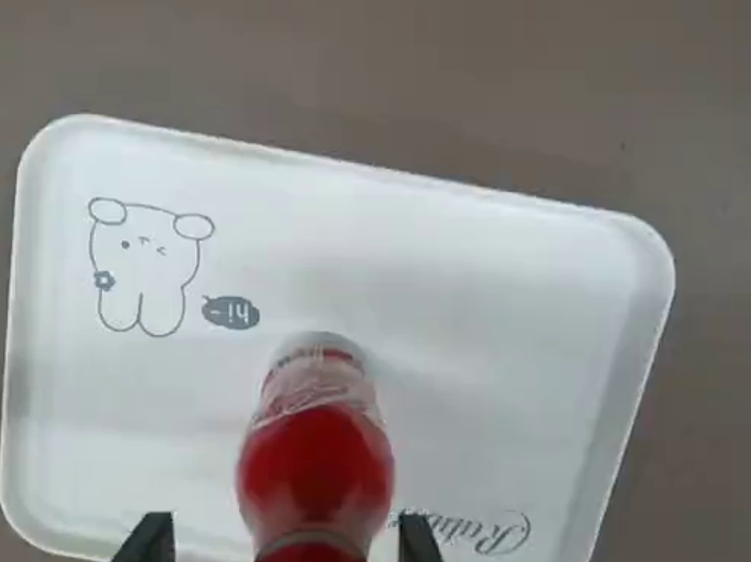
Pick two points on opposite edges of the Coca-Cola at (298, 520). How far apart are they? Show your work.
Actual size ~ 4.0 cm
Edges: (244, 520), (384, 520)
Size in pixels = 384 - 244 = 140 px
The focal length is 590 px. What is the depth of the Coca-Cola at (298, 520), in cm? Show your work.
Depth = focal length * actual size / size in pixels = 590 * 4.0 / 140 = 16.9 cm
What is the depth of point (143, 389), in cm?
29.9
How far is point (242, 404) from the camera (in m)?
0.30
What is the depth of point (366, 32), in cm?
26.1
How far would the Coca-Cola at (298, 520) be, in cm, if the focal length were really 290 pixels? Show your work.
Depth = focal length * actual size / size in pixels = 290 * 4.0 / 140 = 8.3 cm
